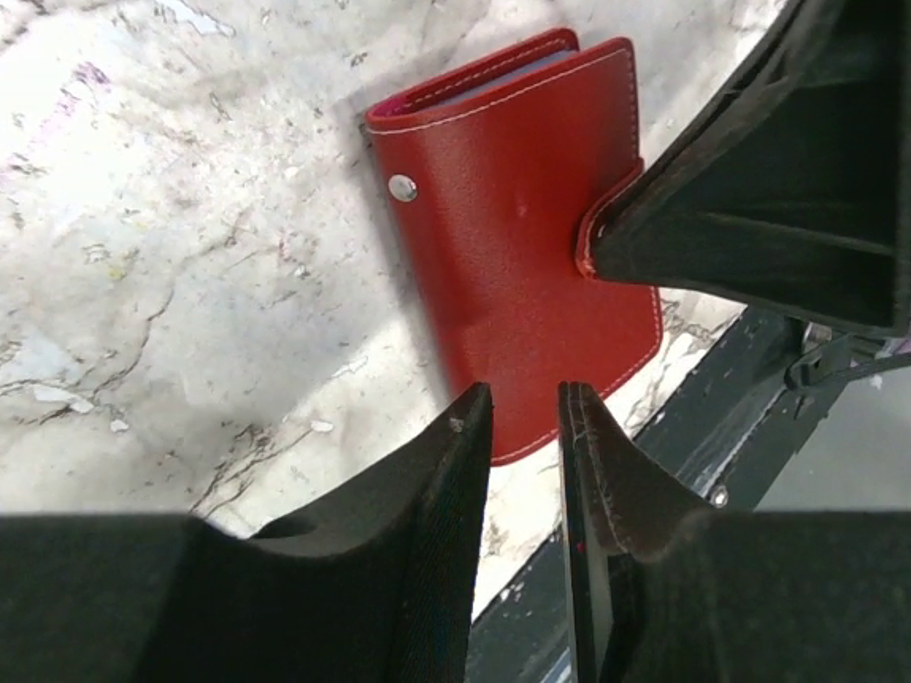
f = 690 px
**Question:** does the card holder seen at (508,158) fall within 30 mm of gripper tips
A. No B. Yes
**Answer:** A.

